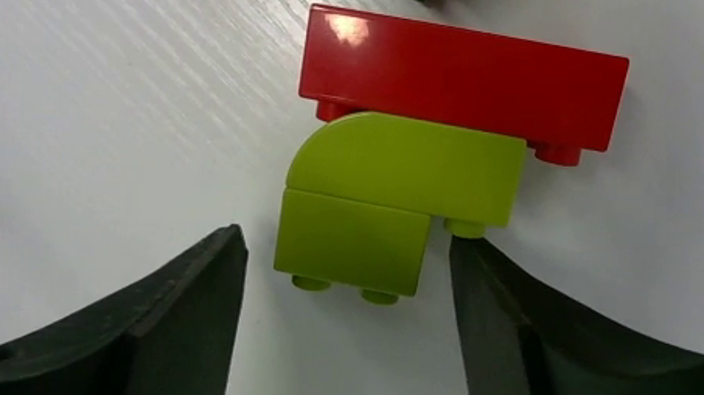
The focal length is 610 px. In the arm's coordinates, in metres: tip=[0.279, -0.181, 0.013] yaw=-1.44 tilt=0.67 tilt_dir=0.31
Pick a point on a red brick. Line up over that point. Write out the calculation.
Red brick: pixel (460, 80)
Spot straight below the gripper: (346, 245)
Error right in the picture ≈ 0.027 m
Error up in the picture ≈ 0.041 m
Picture right, in the arm's axes = (cos(yaw), sin(yaw)) = (cos(-1.44), sin(-1.44)) = (0.130, -0.991)
Picture up, in the arm's axes = (-sin(yaw), cos(yaw)) = (0.991, 0.130)
Move = error right × picture right + error up × picture up = 0.027 × (0.130, -0.991) + 0.041 × (0.991, 0.130) = (0.044, -0.021) m
New position = tip + move = (0.279, -0.181) + (0.044, -0.021) = (0.323, -0.202) m
Length of the move = √(0.044² + (-0.021)²) = 0.049 m
Already lined up (within 0.02 m)? 0.049 ≥ 0.02, so no
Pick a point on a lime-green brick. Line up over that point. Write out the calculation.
Lime-green brick: pixel (390, 199)
Spot straight below the gripper: (346, 245)
Error right in the picture ≈ 0.013 m
Error up in the picture ≈ 0.016 m
Picture right, in the arm's axes = (cos(yaw), sin(yaw)) = (cos(-1.44), sin(-1.44)) = (0.130, -0.991)
Picture up, in the arm's axes = (-sin(yaw), cos(yaw)) = (0.991, 0.130)
Move = error right × picture right + error up × picture up = 0.013 × (0.130, -0.991) + 0.016 × (0.991, 0.130) = (0.018, -0.011) m
New position = tip + move = (0.279, -0.181) + (0.018, -0.011) = (0.297, -0.192) m
Length of the move = √(0.018² + (-0.011)²) = 0.021 m
Already lined up (within 0.02 m)? 0.021 ≥ 0.02, so no
